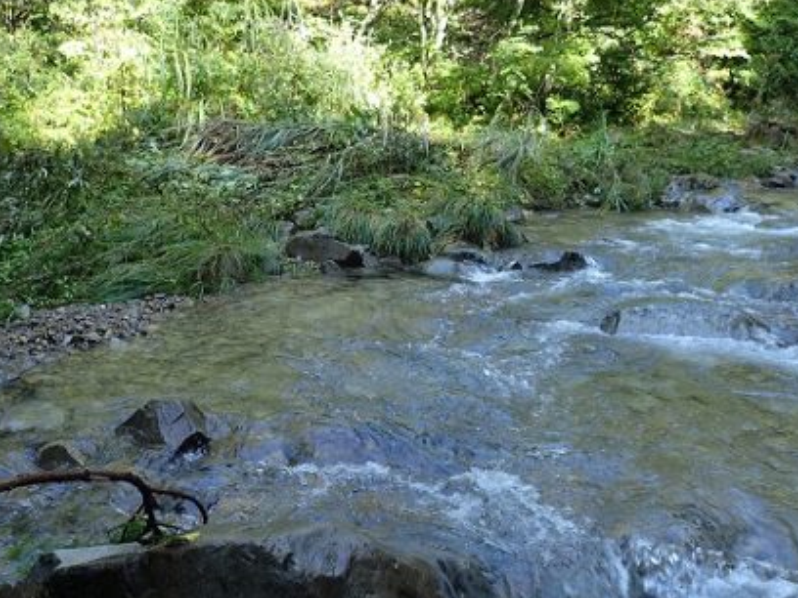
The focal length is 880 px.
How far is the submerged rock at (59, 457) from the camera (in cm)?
386.1
